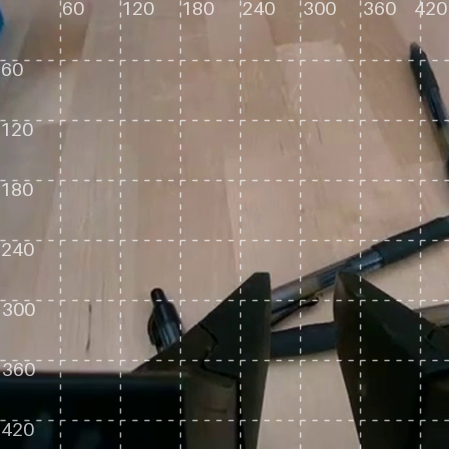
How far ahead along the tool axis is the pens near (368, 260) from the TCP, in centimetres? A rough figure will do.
8 centimeters

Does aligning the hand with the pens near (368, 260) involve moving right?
yes

